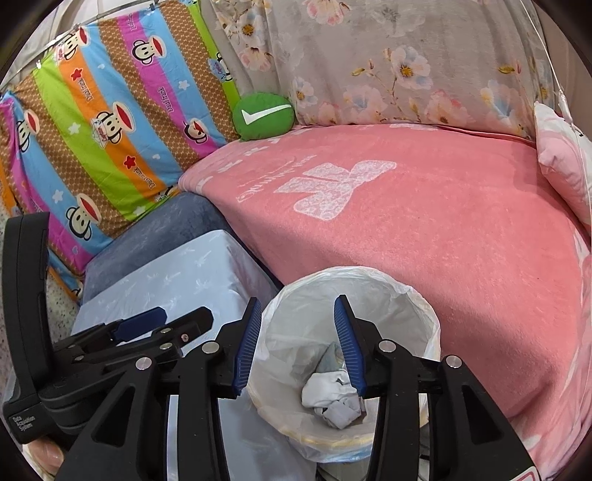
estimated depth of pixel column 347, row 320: 0.10 metres
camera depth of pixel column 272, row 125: 1.11 metres
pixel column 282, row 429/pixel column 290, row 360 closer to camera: pixel column 282, row 429
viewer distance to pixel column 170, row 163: 0.99 metres
